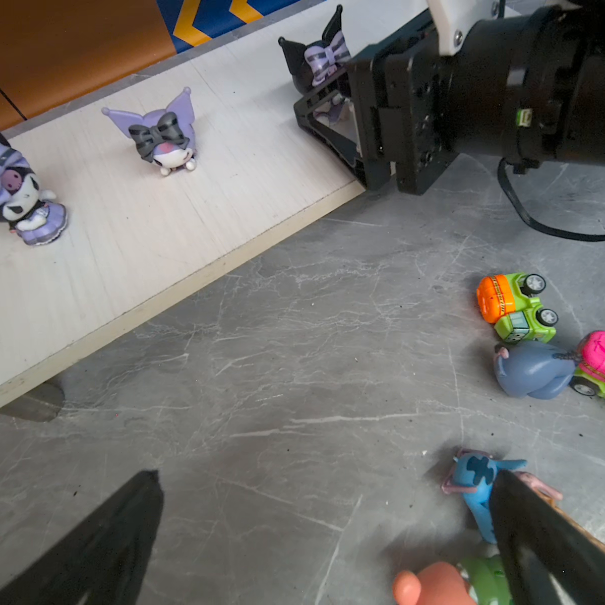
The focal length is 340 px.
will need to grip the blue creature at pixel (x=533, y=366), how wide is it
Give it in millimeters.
32 millimeters
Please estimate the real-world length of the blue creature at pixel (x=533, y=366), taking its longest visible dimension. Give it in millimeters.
47 millimeters
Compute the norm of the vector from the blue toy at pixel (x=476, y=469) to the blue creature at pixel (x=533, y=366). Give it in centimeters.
6.5 centimeters
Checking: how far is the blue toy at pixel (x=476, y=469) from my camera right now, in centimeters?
18.5 centimeters
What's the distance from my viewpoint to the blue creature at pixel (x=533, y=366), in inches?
7.8 inches
